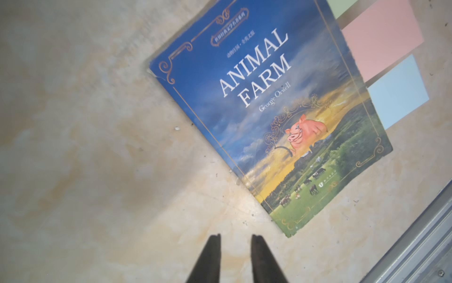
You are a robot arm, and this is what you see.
Query: If you index the photo as a matrix with rows counted from the top, does the blue sticky note near (397, 92) sit in an earlier row than the pink sticky note near (383, 33)?
Result: no
Query: If you stood opposite the camera facing the lens, which side is the pink sticky note near (383, 33) on, right or left?
Result: left
Query: With respect to the blue sticky note near (397, 92), does a leftward slide of the gripper in the camera image move it toward it or away from it?
Result: away from it
